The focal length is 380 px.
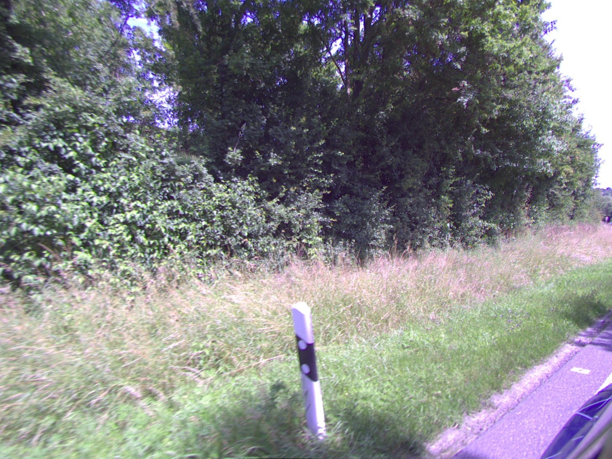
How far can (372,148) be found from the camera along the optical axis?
35.4 ft

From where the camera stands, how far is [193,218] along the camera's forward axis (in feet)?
21.5

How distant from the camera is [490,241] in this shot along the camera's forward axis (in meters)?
15.4

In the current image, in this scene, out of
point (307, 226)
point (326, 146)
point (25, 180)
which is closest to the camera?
point (25, 180)

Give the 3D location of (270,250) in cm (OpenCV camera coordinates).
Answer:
(-71, 41, 750)

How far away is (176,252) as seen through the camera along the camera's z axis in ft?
18.4

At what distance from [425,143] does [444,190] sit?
8.63 feet

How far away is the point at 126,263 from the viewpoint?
581 cm

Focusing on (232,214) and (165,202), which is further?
(232,214)

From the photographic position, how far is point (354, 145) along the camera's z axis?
11002 millimetres

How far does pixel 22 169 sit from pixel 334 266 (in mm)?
5940

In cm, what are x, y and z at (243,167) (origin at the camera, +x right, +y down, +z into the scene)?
(-137, -130, 823)

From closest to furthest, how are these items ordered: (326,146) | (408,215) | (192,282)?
(192,282), (326,146), (408,215)

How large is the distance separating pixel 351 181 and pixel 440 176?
462 cm

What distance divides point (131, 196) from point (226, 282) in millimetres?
2045

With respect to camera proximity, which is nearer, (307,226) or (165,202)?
(165,202)

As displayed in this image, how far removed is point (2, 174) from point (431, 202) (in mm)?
11253

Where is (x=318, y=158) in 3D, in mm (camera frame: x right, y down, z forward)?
(273, -1620, 8980)

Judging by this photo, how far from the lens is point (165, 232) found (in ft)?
19.5

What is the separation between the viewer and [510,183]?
16018mm

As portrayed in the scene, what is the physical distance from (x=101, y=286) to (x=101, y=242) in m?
0.65

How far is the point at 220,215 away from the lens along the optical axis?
683cm
